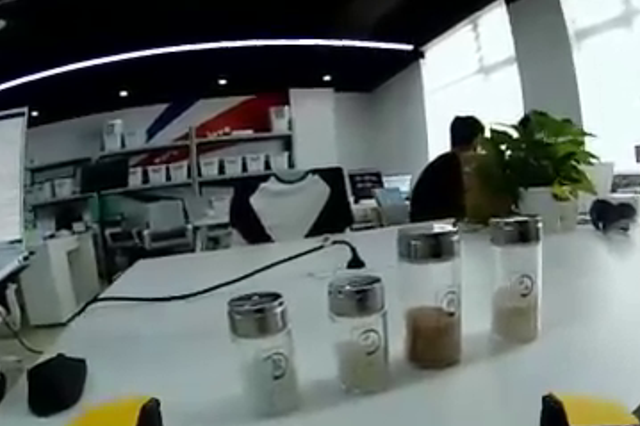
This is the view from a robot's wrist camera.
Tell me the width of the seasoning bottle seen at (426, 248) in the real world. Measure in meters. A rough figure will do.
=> 0.05 meters
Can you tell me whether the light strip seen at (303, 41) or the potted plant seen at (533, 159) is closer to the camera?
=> the potted plant
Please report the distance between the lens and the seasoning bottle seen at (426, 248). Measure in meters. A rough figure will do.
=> 0.30 meters
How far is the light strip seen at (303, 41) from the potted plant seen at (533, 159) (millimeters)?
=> 3412 millimeters
